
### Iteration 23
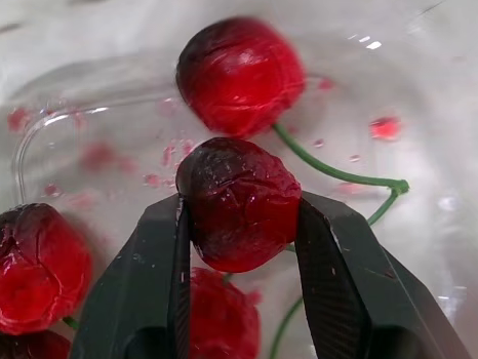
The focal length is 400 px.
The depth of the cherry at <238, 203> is 9 cm.
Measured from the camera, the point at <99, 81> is 12 cm away.

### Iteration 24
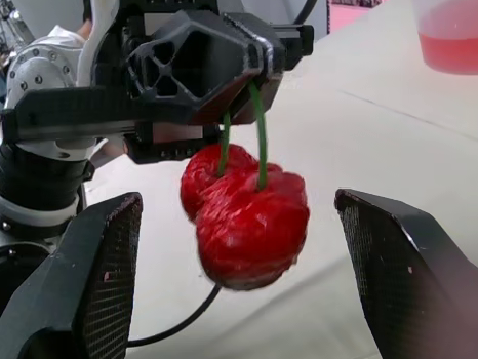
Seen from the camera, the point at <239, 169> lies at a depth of 10 cm.
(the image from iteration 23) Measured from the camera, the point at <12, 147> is 12 cm away.

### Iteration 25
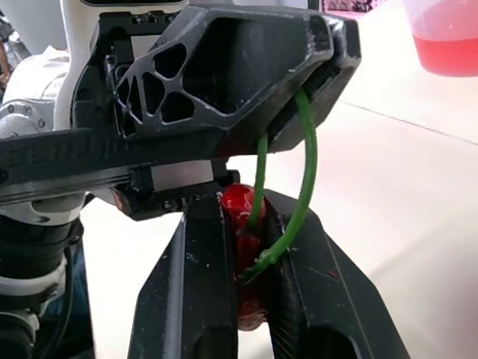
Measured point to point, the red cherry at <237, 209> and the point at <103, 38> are 8 cm apart.
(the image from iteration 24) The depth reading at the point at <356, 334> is 27 cm.
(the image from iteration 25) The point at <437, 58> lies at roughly 47 cm from the camera.

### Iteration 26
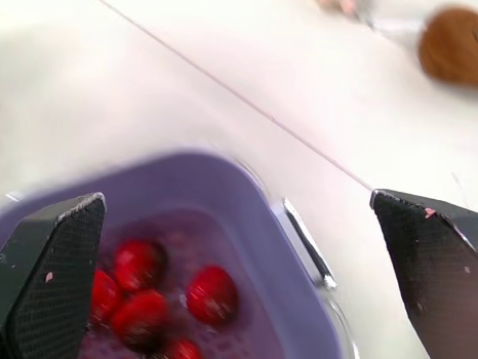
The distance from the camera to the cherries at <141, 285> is 21 cm.

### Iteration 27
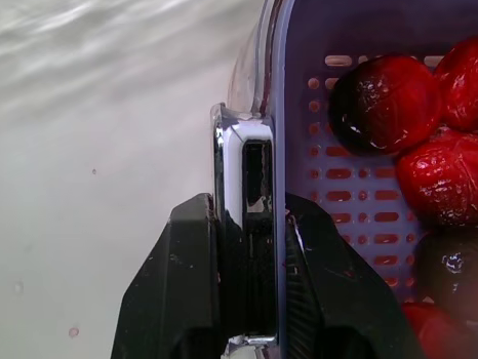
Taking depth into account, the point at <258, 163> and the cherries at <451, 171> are 8 cm apart.
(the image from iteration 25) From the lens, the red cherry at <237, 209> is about 8 cm away.
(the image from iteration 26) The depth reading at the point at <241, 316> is 22 cm.
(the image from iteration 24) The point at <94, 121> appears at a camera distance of 14 cm.
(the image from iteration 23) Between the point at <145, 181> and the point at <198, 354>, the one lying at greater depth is the point at <145, 181>.
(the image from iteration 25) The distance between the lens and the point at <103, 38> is 12 cm.
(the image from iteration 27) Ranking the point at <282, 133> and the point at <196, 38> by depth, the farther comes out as the point at <196, 38>.
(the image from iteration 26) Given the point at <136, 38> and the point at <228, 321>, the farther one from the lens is the point at <136, 38>.
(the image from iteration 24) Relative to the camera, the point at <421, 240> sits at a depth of 7 cm.
